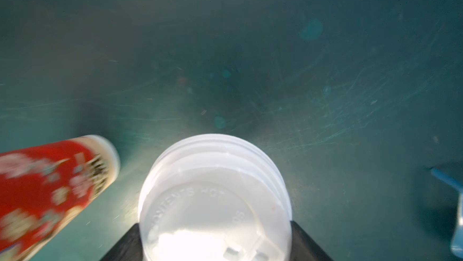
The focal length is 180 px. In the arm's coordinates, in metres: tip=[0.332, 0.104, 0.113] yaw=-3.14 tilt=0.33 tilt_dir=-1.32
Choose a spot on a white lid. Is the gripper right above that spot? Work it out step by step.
White lid: pixel (214, 208)
Going straight down, the gripper lands at: (211, 236)
Offset right in the image ~ 0.002 m
Offset up in the image ~ 0.021 m
Image right, in the arm's axes = (cos(yaw), sin(yaw)) = (cos(-3.14), sin(-3.14)) = (-1.000, -0.002)
Image up, in the arm's axes = (-sin(yaw), cos(yaw)) = (0.002, -1.000)
Move = offset right * image right + offset up * image up = 0.002 * (-1.000, -0.002) + 0.021 * (0.002, -1.000) = (-0.002, -0.021) m
Target = tip + move = (0.332, 0.104) + (-0.002, -0.021) = (0.330, 0.083) m
Length of the move = sqrt((-0.002)**2 + (-0.021)**2) = 0.021 m
Lined up (within 0.02 m)? 0.021 >= 0.02, so no
